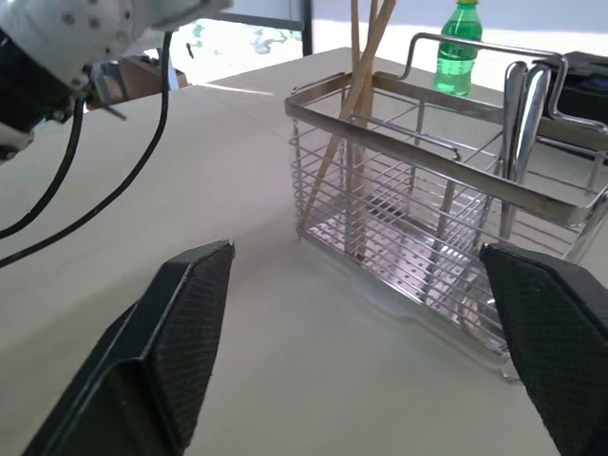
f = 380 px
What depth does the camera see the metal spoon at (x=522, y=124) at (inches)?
Around 9.2 inches.

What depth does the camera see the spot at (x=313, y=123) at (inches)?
Around 10.6 inches.

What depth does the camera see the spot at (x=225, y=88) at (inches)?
Around 28.0 inches.

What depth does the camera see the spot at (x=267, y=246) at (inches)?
Around 14.5 inches.

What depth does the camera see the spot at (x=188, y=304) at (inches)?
Around 2.8 inches.

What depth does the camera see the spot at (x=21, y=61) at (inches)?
Around 8.6 inches.

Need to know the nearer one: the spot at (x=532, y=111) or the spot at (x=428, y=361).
The spot at (x=532, y=111).

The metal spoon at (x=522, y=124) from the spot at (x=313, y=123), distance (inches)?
Around 5.3 inches.

